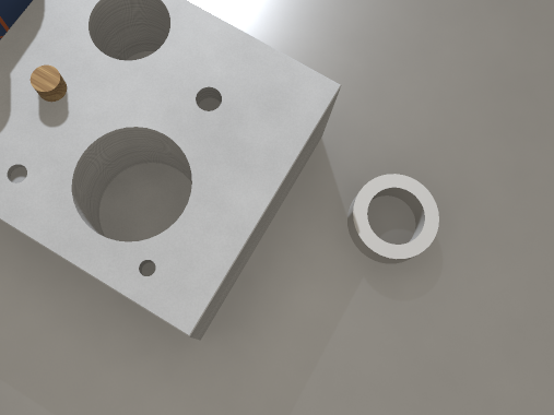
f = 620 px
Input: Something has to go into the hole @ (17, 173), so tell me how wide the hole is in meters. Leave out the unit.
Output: 0.009
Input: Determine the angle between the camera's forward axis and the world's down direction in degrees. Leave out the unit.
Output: 13
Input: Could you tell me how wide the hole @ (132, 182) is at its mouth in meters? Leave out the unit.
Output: 0.054
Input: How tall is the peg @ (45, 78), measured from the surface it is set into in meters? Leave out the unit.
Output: 0.012
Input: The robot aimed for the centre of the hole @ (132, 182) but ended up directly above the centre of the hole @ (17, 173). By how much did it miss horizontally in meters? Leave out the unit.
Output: 0.051
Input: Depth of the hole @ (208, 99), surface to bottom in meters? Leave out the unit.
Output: 0.013
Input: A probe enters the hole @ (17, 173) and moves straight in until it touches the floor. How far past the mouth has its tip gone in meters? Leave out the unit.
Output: 0.004
